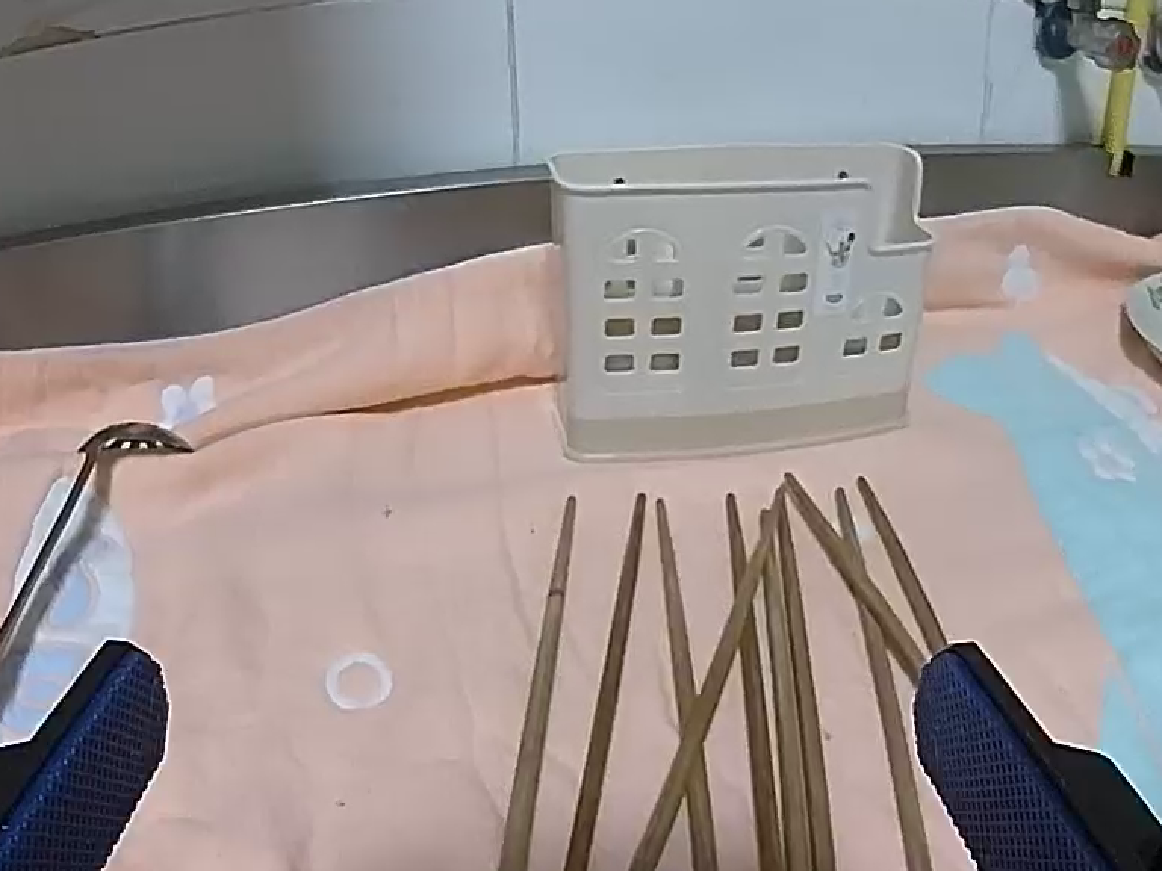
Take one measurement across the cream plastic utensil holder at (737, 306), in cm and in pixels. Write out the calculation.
Real size ~ 15.6 cm
Edges: (739, 147), (752, 449)
Apparent size = sqrt((752 - 739)**2 + (449 - 147)**2) = 302 px
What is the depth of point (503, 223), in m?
0.517
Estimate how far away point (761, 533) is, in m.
0.409
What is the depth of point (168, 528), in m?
0.418
